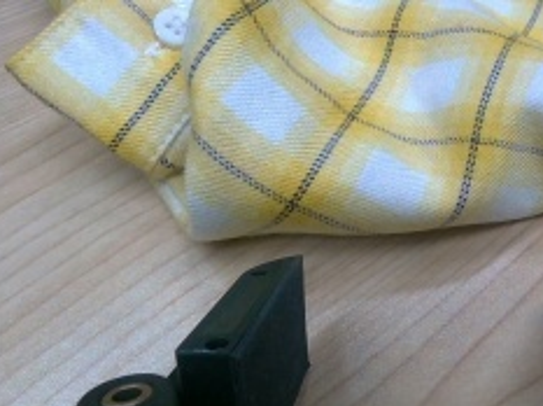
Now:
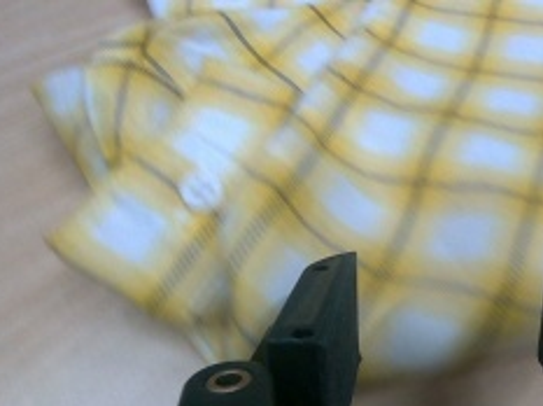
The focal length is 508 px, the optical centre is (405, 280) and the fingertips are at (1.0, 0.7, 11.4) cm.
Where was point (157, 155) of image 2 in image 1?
out of view
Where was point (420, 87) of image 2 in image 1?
out of view
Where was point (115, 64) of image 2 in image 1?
out of view
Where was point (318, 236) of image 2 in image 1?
[290, 67]
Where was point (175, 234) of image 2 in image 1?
[147, 67]
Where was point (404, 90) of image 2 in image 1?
out of view
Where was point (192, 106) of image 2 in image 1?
out of view
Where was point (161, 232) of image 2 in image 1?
[131, 63]
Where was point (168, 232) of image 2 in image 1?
[139, 64]
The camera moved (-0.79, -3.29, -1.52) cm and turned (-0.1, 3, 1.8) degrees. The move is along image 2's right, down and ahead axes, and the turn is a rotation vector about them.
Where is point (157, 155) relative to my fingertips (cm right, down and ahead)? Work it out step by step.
Match in image 1: out of view, so can't triangulate
Estimated depth ≈ 12.3 cm
Right of the camera = (x − centre x) × depth ÷ focal length = (157 − 405) × 12.3 ÷ 508 = -6.0 cm
Down from the camera = (y − centre y) × depth ÷ focal length = (155 − 280) × 12.3 ÷ 508 = -3.0 cm
From the fingertips = (right, down, depth) − fingertips = (-6.0, -3.0, 12.3) − (1.0, 0.7, 11.4) = (-7.0, -3.7, 0.9) cm
If I closed now, would that point be between the fingertips? no
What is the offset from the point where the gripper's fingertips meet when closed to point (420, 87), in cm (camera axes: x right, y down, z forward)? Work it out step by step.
Match in image 1: out of view, so can't triangulate
Estimated depth ≈ 17.2 cm
Right of the camera = (x − centre x) × depth ÷ focal length = (420 − 405) × 17.2 ÷ 508 = 0.5 cm
Down from the camera = (y − centre y) × depth ÷ focal length = (87 − 280) × 17.2 ÷ 508 = -6.5 cm
From the fingertips = (right, down, depth) − fingertips = (0.5, -6.5, 17.2) − (1.0, 0.7, 11.4) = (-0.5, -7.2, 5.8) cm
If I closed now, would that point be between the fingertips? no
